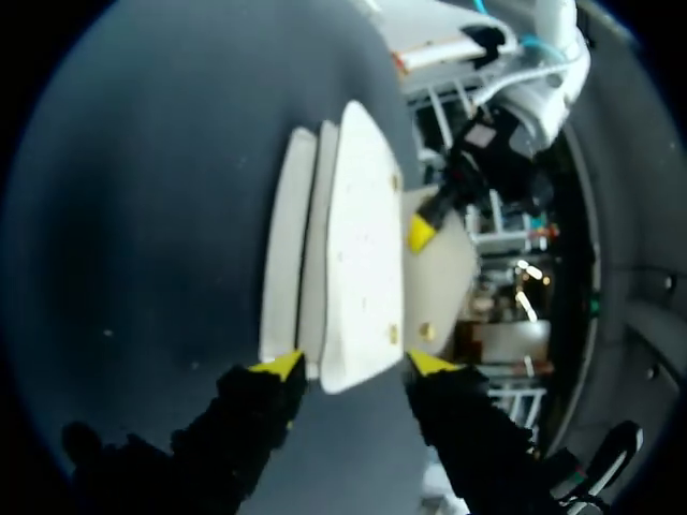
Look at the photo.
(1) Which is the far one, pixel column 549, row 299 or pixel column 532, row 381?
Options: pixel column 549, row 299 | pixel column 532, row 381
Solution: pixel column 549, row 299
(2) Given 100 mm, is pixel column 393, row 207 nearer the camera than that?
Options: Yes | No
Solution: No
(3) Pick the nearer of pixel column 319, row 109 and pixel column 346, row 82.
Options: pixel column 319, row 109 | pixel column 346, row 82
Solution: pixel column 319, row 109
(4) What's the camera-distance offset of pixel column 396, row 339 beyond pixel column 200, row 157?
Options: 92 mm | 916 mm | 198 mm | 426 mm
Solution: 92 mm
